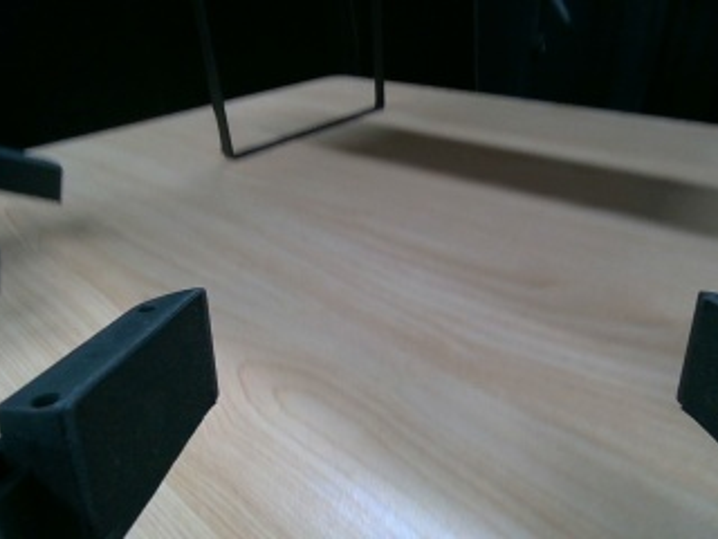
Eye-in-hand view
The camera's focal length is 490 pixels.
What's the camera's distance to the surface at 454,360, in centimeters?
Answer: About 24.4 centimeters.
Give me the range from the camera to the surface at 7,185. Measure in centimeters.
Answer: About 41.9 centimeters.
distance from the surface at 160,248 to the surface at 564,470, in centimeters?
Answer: About 31.3 centimeters.
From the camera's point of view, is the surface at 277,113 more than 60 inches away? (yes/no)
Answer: No.
